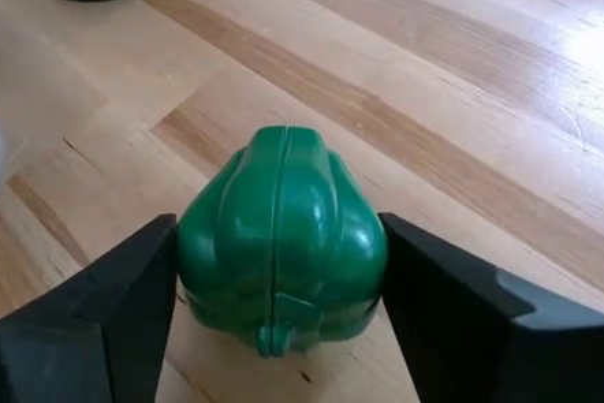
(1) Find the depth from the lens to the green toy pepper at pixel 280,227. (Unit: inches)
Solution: about 3.3in
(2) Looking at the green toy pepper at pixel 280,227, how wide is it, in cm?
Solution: about 4.4cm
